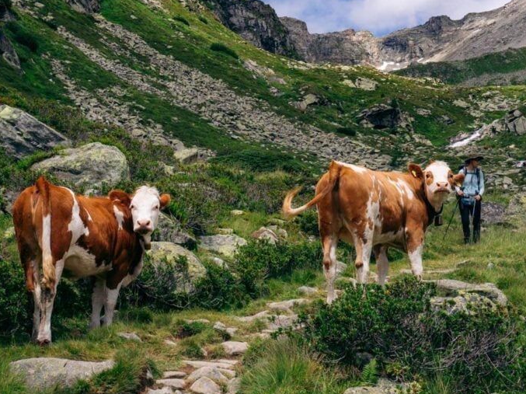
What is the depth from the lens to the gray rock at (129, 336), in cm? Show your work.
Opposite edges: (117, 334), (140, 338)
Physical span parallel to the image plane ~ 32.6 cm
Apparent span = sqrt((140 - 117)**2 + (338 - 334)**2) = 23 px
Focal length ~ 510 px
Distance from the camera = focal length * physical span / apparent span = 510 * 32.6 / 23 = 722.9 cm
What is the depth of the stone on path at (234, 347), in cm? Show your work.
Opposite edges: (221, 346), (248, 346)
Physical span parallel to the image plane ~ 38.2 cm
Apparent span = 248 - 221 = 27 px
Distance from the camera = focal length * physical span / apparent span = 510 * 38.2 / 27 = 721.6 cm
